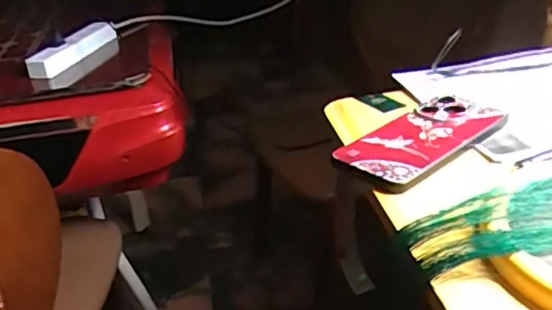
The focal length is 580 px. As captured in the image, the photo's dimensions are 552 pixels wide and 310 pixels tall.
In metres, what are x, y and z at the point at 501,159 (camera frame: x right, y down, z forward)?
(0.189, 0.003, 0.483)

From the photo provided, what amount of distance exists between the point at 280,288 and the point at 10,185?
0.981 metres

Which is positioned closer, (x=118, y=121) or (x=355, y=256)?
(x=355, y=256)

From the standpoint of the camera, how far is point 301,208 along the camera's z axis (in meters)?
1.603

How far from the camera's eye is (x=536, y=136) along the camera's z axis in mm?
505

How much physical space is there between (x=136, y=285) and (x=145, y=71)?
503 millimetres

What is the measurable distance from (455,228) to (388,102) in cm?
23.9

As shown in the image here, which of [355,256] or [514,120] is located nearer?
[514,120]

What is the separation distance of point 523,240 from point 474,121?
0.184m

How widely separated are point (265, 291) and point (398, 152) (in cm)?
112.4

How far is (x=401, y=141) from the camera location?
507 mm

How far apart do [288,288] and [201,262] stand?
0.943 ft

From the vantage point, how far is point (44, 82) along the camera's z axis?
0.894 meters

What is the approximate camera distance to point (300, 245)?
5.149 ft

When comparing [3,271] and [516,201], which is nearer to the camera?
[516,201]

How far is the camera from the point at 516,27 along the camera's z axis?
1.332 m

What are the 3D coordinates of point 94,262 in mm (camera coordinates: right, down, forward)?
(-352, 209, 1118)

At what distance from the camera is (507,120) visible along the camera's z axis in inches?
20.95

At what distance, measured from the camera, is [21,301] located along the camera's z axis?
714mm

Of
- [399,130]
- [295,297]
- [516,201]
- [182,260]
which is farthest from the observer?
[182,260]

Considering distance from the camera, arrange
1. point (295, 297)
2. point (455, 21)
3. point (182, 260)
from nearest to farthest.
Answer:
1. point (455, 21)
2. point (295, 297)
3. point (182, 260)

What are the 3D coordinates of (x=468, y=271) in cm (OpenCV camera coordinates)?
(12.1, 7.3, 36.2)

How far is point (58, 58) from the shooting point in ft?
3.197
